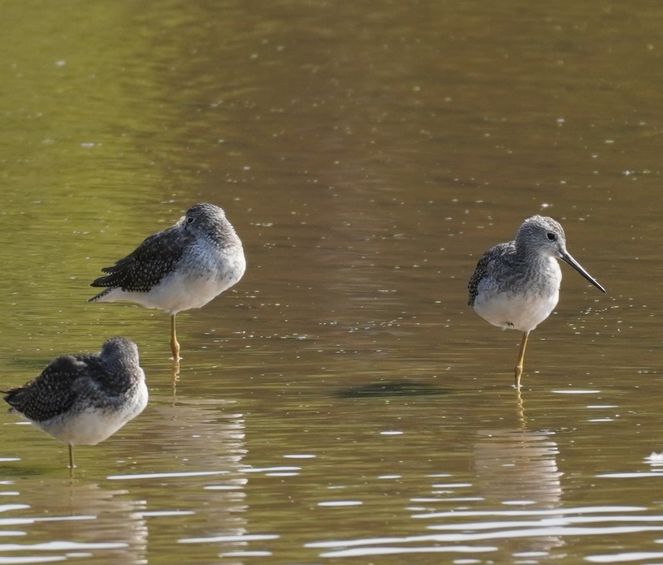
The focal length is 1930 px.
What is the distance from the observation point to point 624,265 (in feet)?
56.9

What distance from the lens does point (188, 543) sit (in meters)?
10.5

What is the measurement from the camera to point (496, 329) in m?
15.8

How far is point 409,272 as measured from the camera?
17.2 metres

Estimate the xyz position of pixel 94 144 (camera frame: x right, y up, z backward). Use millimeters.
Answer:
(-2753, 1600, -22429)

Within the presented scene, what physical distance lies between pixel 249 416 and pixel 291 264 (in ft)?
14.7

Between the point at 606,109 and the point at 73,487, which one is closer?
the point at 73,487

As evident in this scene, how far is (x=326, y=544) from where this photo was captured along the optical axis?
1045 cm

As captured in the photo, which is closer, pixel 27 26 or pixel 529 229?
pixel 529 229

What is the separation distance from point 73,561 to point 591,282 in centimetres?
654

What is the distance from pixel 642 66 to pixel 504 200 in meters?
7.62

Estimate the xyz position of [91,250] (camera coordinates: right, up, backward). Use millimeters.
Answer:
(-2215, 296, -17792)

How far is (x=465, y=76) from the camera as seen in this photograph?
26.1m

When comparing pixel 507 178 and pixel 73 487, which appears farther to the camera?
pixel 507 178

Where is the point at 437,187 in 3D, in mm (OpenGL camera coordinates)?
(1125, 1004, -20486)

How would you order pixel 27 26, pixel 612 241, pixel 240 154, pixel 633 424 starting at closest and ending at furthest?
pixel 633 424 < pixel 612 241 < pixel 240 154 < pixel 27 26

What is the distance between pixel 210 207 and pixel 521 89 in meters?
10.6

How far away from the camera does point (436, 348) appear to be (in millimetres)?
14960

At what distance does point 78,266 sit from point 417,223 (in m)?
3.60

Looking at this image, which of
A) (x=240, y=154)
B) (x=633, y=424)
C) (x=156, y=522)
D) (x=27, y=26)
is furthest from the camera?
(x=27, y=26)

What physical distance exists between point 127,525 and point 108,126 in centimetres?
1308

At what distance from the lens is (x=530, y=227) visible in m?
14.6

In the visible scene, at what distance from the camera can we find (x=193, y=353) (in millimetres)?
14920
